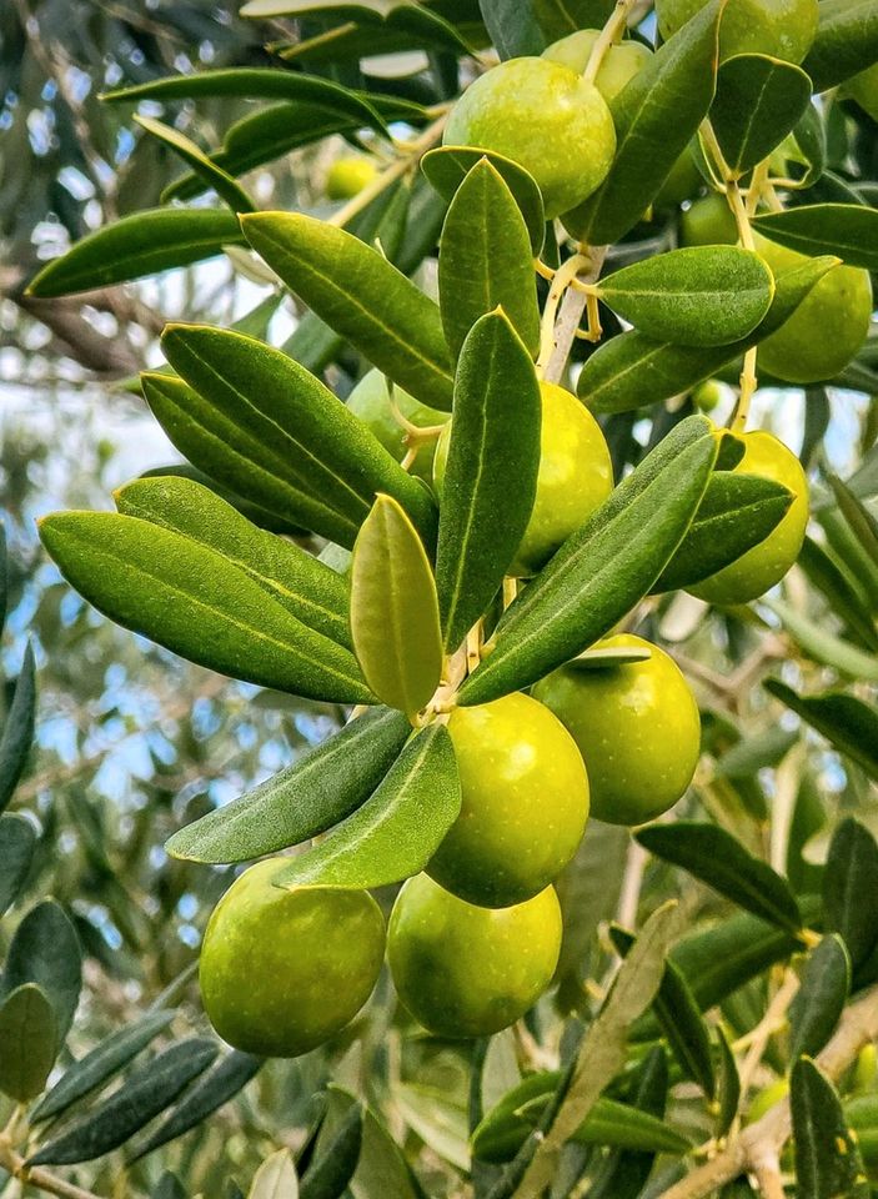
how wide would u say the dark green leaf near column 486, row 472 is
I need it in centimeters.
It measures about 1.1 cm.

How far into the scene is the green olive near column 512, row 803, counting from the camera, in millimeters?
236 mm, roughly.

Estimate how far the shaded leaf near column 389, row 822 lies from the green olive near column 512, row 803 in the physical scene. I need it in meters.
Around 0.021 m.

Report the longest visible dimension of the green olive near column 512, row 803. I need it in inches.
Approximately 1.0 in.

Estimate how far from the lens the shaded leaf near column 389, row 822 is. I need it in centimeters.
The camera is 22.0 cm from the shaded leaf near column 389, row 822.

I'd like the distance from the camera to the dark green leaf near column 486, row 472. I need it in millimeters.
Around 238 mm.

